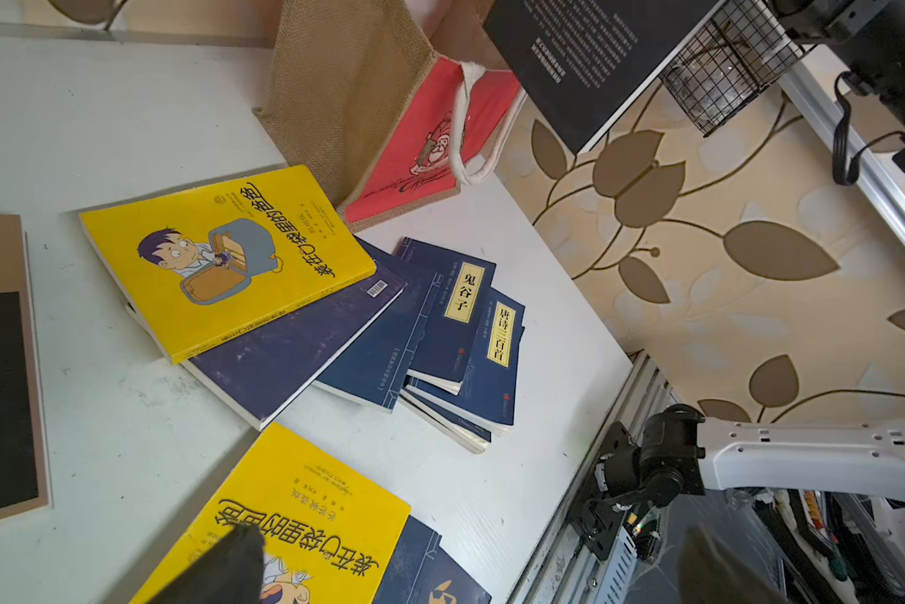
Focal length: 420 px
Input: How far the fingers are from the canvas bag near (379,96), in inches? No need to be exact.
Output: It's 17 in.
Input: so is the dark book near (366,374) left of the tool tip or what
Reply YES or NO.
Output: YES
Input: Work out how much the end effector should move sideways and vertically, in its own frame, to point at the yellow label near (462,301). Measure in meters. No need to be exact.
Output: Shift 0.01 m left and 0.13 m down.
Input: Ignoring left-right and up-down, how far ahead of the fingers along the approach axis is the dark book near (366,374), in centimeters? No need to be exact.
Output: The dark book near (366,374) is 28 cm ahead.
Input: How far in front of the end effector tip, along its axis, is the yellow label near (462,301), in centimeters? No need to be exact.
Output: It's 40 cm.
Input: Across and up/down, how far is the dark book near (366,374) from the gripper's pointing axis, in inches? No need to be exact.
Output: Shift 4 in left and 6 in down.
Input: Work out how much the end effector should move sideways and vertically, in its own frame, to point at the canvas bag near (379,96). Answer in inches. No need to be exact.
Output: Shift 4 in left and 3 in up.
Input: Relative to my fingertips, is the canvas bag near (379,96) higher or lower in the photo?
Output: The canvas bag near (379,96) is higher in the photo.
